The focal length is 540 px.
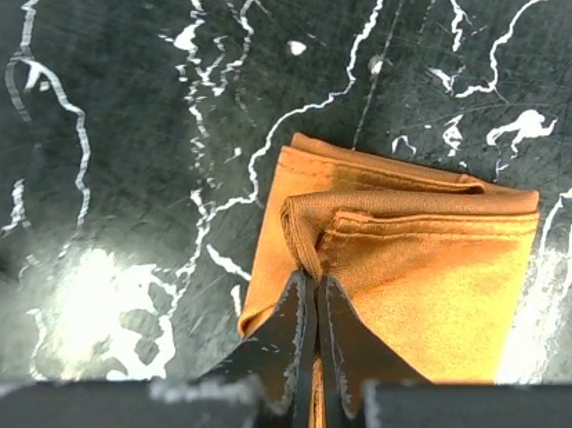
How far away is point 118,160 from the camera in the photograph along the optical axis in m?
0.188

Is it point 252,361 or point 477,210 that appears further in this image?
point 477,210

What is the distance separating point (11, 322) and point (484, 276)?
0.165 meters

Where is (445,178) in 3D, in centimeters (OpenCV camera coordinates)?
(5.3, -1.2, 17.7)

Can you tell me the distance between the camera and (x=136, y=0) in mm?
181

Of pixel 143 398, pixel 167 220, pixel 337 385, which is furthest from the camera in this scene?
pixel 167 220

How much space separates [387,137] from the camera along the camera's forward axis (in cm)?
18.2

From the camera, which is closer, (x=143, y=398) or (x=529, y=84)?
(x=143, y=398)

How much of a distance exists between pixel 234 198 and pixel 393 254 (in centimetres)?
5.7

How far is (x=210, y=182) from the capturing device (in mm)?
188

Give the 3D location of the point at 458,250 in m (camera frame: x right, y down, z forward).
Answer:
(0.056, 0.012, 0.171)

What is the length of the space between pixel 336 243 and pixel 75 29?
0.366ft

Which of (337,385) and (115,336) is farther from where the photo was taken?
(115,336)

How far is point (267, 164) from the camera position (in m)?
0.186

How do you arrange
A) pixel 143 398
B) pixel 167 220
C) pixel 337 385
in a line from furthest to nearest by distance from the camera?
pixel 167 220
pixel 337 385
pixel 143 398

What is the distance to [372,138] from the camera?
0.599 feet

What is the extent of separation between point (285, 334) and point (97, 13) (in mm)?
136

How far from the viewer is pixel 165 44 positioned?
183 mm

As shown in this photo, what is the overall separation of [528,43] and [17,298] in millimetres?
197

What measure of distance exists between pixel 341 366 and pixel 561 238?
133mm

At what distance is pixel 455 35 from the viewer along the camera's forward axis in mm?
177

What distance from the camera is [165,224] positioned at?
190 mm

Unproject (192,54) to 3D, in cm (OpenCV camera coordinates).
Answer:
(-3.1, -5.3, 18.2)
